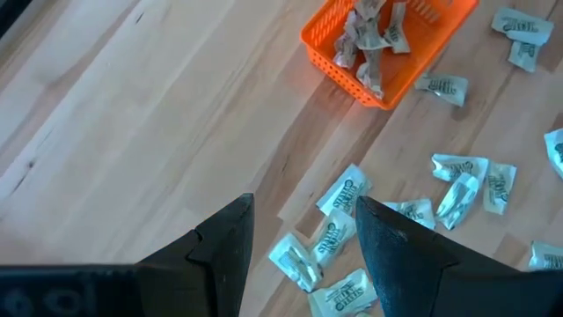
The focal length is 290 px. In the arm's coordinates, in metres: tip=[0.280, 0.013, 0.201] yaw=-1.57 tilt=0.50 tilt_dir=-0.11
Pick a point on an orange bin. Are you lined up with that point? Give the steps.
Orange bin: at (435, 17)
Going straight down, the gripper lands at: (282, 205)
Error right in the image ≈ 0.173 m
Error up in the image ≈ 0.211 m
Image right, in the arm's axes = (cos(yaw), sin(yaw)) = (cos(-1.57), sin(-1.57)) = (0.001, -1.000)
Image up, in the arm's axes = (-sin(yaw), cos(yaw)) = (1.000, 0.001)
Move = error right * image right + error up * image up = 0.173 * (0.001, -1.000) + 0.211 * (1.000, 0.001) = (0.211, -0.173) m
New position = tip + move = (0.280, 0.013) + (0.211, -0.173) = (0.491, -0.160) m
Length of the move = sqrt(0.211^2 + (-0.173)^2) = 0.273 m
Lined up (within 0.02 m)? 0.273 >= 0.02, so no
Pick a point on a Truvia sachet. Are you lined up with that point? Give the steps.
Truvia sachet: at (449, 86)
Going straight down, the gripper lands at: (282, 205)
Error right in the image ≈ 0.193 m
Error up in the image ≈ 0.135 m
Image right, in the arm's axes = (cos(yaw), sin(yaw)) = (cos(-1.57), sin(-1.57)) = (0.001, -1.000)
Image up, in the arm's axes = (-sin(yaw), cos(yaw)) = (1.000, 0.001)
Move = error right * image right + error up * image up = 0.193 * (0.001, -1.000) + 0.135 * (1.000, 0.001) = (0.135, -0.193) m
New position = tip + move = (0.280, 0.013) + (0.135, -0.193) = (0.415, -0.180) m
Length of the move = sqrt(0.135^2 + (-0.193)^2) = 0.236 m
Lined up (within 0.02 m)? 0.236 >= 0.02, so no
